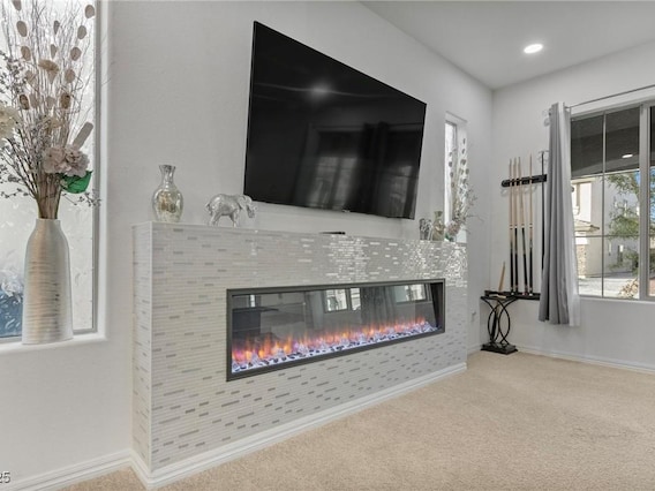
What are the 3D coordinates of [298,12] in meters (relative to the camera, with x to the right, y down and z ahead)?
(-0.20, -1.59, 2.68)

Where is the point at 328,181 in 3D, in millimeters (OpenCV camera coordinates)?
(2, -445, 2748)

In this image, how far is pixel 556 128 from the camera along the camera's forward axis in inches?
158

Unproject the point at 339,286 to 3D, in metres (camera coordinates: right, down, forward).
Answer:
(0.08, 0.27, 2.57)

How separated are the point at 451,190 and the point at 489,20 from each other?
1.52 metres

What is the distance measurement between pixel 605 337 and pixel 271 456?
11.4 ft

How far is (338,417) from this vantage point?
97.3 inches

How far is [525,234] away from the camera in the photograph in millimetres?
4333

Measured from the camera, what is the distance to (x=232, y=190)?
92.2 inches

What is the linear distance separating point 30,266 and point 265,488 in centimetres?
137

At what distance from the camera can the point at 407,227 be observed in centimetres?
358

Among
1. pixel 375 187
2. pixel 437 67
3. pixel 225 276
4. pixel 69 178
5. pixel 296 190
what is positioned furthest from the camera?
pixel 437 67

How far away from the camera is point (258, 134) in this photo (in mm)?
2358

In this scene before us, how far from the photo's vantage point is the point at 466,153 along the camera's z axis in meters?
4.25

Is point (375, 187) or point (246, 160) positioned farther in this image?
point (375, 187)

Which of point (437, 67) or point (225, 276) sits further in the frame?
point (437, 67)

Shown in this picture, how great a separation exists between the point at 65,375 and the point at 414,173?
2872mm

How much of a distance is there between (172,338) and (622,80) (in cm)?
448

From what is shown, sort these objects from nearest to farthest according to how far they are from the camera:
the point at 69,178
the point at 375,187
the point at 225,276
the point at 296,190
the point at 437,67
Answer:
the point at 69,178
the point at 225,276
the point at 296,190
the point at 375,187
the point at 437,67

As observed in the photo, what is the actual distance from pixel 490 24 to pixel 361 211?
195 centimetres

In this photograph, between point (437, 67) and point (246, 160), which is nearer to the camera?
point (246, 160)

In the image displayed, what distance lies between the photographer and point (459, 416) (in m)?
2.53

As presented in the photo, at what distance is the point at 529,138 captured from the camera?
4362mm
